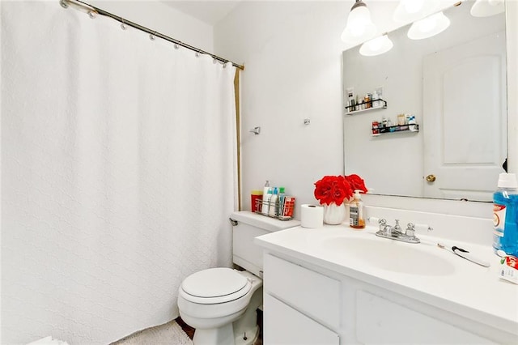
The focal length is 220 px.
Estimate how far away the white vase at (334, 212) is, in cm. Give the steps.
Endpoints: (323, 214), (346, 214)
Physical span ≈ 11.1 cm
Span in pixels = 346 − 323 = 23 px
Depth = focal length × physical span / span in pixels = 220 × 11.1 / 23 = 106.2 cm
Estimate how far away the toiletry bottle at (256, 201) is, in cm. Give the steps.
Endpoints: (256, 190), (256, 212)
Physical span ≈ 15.7 cm
Span in pixels = 212 − 190 = 22 px
Depth = focal length × physical span / span in pixels = 220 × 15.7 / 22 = 157.0 cm
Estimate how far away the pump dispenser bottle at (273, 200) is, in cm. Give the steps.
Endpoints: (274, 186), (272, 217)
Physical span ≈ 19.4 cm
Span in pixels = √((274 − 272)² + (217 − 186)²) = 31 px
Depth = focal length × physical span / span in pixels = 220 × 19.4 / 31 = 137.7 cm
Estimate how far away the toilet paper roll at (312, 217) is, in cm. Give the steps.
Endpoints: (312, 204), (312, 228)
Physical span ≈ 11.1 cm
Span in pixels = 228 − 204 = 24 px
Depth = focal length × physical span / span in pixels = 220 × 11.1 / 24 = 101.8 cm
